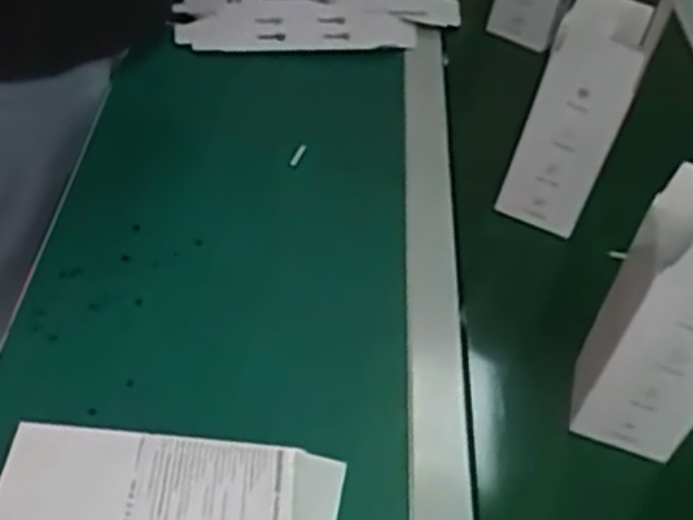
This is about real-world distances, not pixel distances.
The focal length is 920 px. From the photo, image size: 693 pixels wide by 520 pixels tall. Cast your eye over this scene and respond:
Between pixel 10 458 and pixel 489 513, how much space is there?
51.6 centimetres

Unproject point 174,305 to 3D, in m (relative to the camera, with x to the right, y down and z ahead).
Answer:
(-0.140, 0.037, 0.738)

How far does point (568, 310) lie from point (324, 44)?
0.391 m

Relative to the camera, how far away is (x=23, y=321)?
65.7 cm

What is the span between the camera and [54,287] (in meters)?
0.698

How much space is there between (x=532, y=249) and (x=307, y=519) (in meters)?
0.391

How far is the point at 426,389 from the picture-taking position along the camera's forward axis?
2.998 ft

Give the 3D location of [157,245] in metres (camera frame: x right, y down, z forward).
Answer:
(-0.155, -0.012, 0.742)

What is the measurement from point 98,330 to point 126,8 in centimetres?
43.1

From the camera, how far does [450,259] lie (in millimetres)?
892

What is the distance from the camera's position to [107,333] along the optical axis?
2.280ft

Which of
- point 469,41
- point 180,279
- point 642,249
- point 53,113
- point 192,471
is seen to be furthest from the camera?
point 469,41

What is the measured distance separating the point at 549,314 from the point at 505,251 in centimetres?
7.3

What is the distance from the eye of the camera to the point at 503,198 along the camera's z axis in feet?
2.789

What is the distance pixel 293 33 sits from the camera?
991mm

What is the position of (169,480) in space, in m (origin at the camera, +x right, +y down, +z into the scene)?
(-0.101, 0.125, 0.518)

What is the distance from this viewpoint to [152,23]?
38.14 inches

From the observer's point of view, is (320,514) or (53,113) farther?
(53,113)

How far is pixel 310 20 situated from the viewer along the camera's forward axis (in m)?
1.022

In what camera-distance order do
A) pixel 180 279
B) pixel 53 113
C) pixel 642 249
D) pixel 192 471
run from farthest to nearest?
pixel 53 113 → pixel 180 279 → pixel 642 249 → pixel 192 471

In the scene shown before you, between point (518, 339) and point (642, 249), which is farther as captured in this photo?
point (518, 339)

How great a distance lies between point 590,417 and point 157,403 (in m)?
0.330

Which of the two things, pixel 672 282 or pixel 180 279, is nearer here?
pixel 672 282
